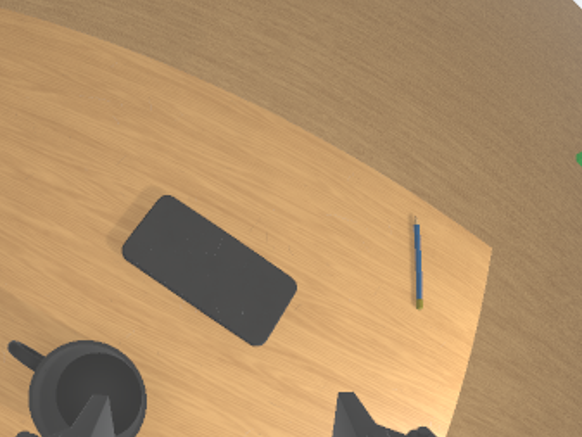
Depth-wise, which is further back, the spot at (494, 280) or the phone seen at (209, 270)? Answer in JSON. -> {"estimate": "spot at (494, 280)"}
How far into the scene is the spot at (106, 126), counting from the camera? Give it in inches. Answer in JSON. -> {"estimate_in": 16.0}
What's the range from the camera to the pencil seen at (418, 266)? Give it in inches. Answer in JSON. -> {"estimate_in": 18.2}
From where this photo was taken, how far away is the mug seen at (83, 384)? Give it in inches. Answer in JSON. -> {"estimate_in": 12.2}
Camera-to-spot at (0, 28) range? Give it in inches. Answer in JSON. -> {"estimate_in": 16.2}
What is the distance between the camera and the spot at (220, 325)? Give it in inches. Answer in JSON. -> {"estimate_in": 14.7}
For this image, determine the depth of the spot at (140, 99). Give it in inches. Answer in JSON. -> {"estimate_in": 17.0}
